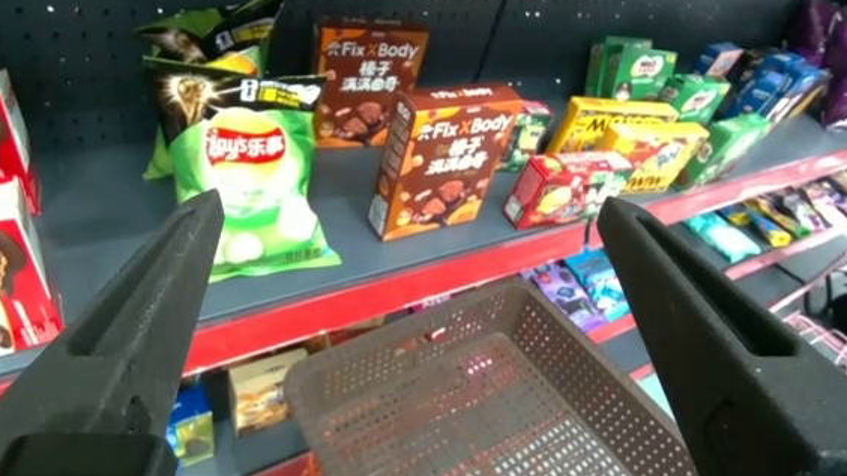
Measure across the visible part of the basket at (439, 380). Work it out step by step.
Real size ≈ 39.1 cm
Edge pixels: (287, 379), (633, 382)
Apparent size = √((633 − 287)² + (382 − 379)²) = 346 px
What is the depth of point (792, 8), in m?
1.17
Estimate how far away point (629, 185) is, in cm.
73.3
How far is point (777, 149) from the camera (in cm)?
98.9
